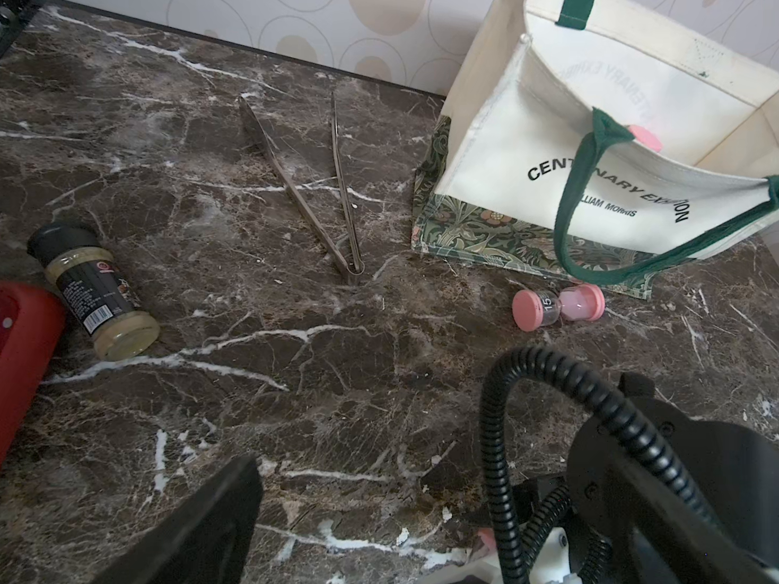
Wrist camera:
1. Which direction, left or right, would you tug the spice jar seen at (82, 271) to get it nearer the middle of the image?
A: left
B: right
B: right
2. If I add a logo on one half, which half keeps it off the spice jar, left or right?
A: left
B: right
B: right
